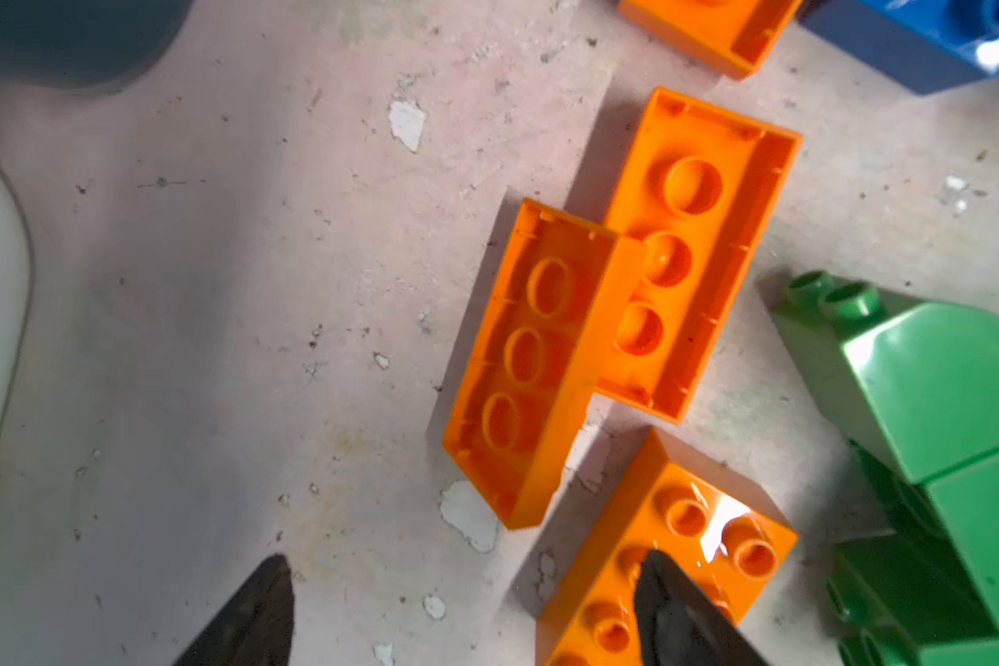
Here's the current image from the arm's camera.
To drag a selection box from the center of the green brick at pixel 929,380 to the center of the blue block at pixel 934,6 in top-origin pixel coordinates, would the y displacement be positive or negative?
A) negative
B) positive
A
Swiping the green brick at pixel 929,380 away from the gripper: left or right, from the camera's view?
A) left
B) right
B
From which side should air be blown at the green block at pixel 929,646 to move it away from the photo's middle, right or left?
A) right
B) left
B
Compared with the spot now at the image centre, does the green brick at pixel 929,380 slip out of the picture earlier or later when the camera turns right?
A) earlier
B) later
B
